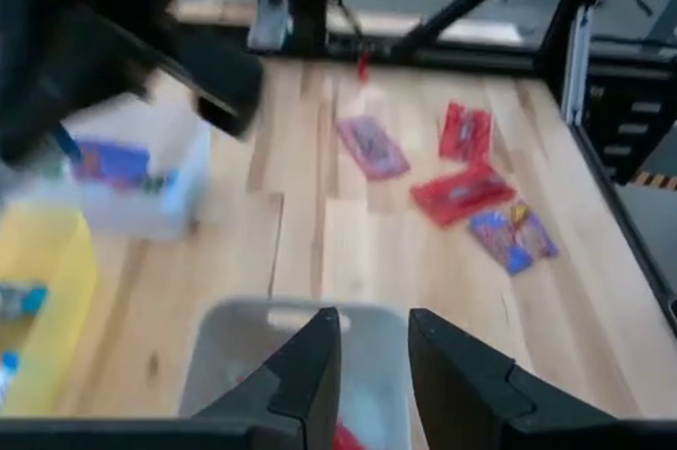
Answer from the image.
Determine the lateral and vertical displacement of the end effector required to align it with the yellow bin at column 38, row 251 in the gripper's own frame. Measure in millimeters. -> left 269 millimeters; down 76 millimeters
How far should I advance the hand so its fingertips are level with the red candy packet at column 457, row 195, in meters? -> approximately 0.378 meters
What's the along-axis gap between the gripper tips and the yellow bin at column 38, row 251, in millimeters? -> approximately 260 millimeters
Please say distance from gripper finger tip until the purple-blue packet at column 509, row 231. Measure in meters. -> approximately 0.383 meters
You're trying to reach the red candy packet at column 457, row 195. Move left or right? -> right
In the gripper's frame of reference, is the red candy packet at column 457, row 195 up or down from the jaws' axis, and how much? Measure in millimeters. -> down 54 millimeters
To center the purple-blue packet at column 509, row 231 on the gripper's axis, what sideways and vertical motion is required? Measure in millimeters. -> right 167 millimeters; down 81 millimeters
